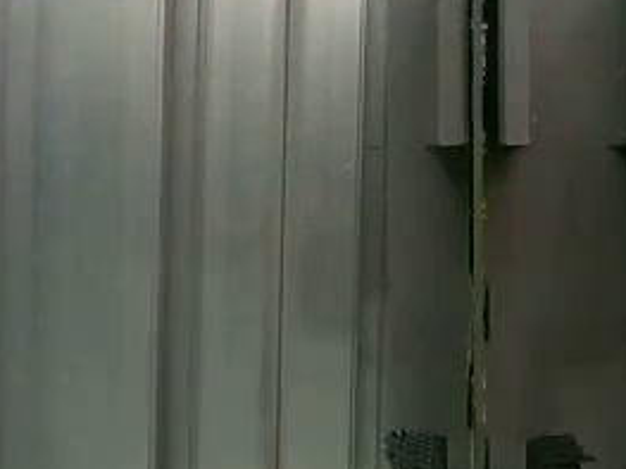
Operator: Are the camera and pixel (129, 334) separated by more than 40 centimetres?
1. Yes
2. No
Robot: 2. No
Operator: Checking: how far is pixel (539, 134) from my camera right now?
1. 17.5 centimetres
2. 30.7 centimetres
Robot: 1. 17.5 centimetres
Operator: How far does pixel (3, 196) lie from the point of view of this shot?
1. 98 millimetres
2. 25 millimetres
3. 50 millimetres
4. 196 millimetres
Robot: 4. 196 millimetres
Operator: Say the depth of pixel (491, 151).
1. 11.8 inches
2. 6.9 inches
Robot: 2. 6.9 inches
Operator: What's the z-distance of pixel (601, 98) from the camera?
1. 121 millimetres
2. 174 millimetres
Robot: 2. 174 millimetres
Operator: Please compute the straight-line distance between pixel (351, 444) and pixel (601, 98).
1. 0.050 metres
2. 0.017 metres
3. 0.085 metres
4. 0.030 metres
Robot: 3. 0.085 metres
